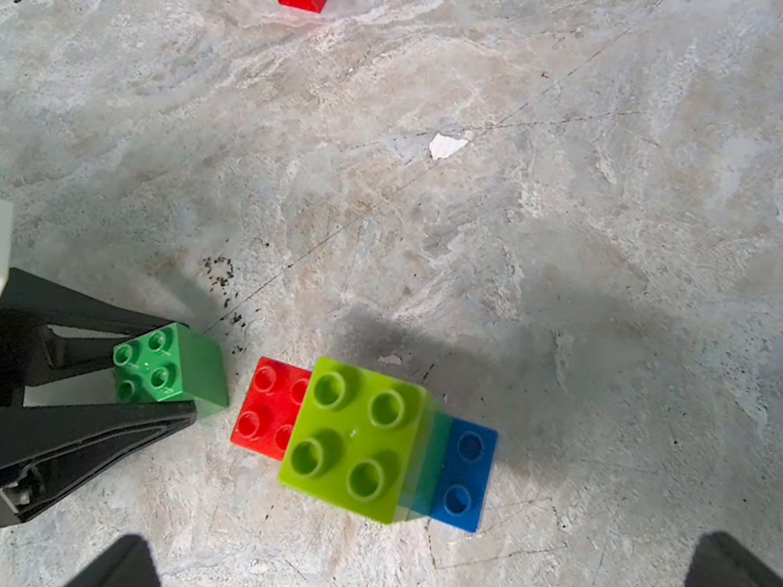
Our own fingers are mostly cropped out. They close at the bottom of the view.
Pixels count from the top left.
Measured along the approach axis, the fingertips are short of the red brick at pixel x=269, y=405 by 10.0 cm.
Laterally, the lime brick at pixel x=357, y=438 lies away from the gripper tips by 1.4 cm to the left.
Along the tool axis, the lime brick at pixel x=357, y=438 sits beyond the tool tip by 4.3 cm.
The camera sees the blue brick at pixel x=464, y=473 at a depth of 18.8 cm.
